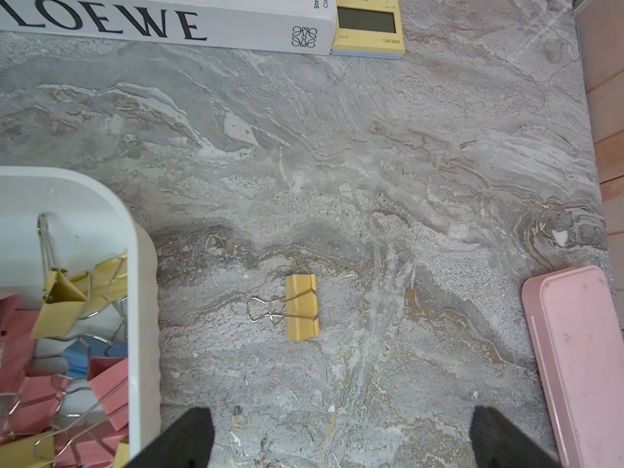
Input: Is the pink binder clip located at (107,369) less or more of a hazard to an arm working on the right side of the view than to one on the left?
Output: less
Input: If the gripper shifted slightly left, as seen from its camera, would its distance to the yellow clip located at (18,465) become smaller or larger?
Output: smaller
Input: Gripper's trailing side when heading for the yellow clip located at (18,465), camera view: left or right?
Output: right
